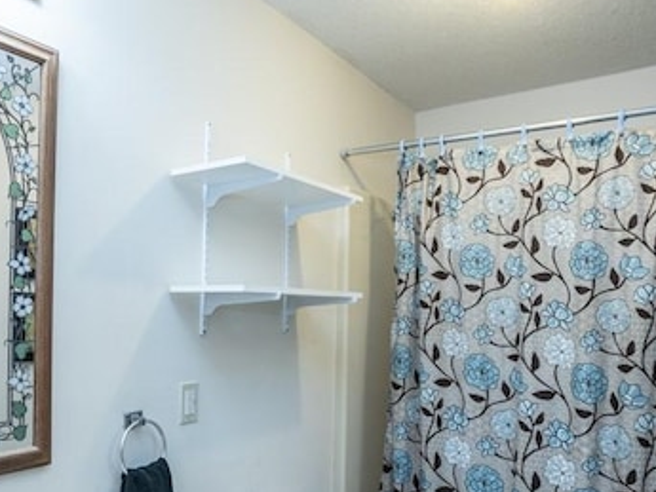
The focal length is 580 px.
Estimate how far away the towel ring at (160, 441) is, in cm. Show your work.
Opposite edges: (136, 413), (136, 468)
Actual size ≈ 13.8 cm
Size in the image = 468 - 413 = 55 px
Depth = focal length * actual size / size in the image = 580 * 13.8 / 55 = 145.5 cm
